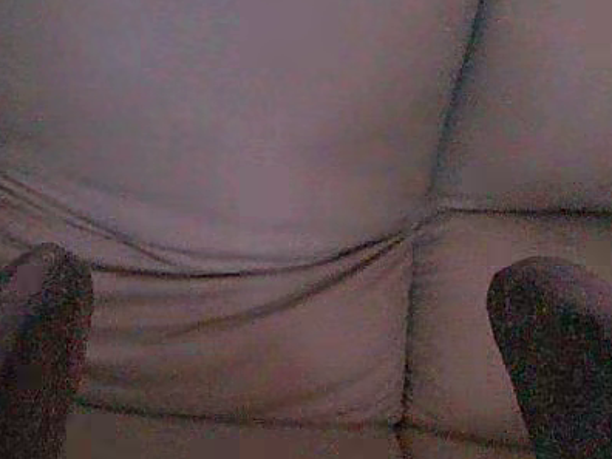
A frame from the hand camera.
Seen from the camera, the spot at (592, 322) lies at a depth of 3.2 in.
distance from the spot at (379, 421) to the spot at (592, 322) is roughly 22.3 in
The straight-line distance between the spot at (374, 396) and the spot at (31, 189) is 14.8 in.
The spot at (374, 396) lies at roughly 24.2 in from the camera.
